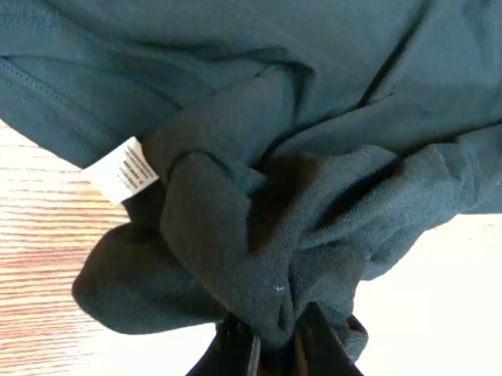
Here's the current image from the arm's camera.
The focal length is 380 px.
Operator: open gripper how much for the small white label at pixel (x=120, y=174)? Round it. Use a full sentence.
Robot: The physical width of the small white label at pixel (x=120, y=174) comes out to 3 centimetres.
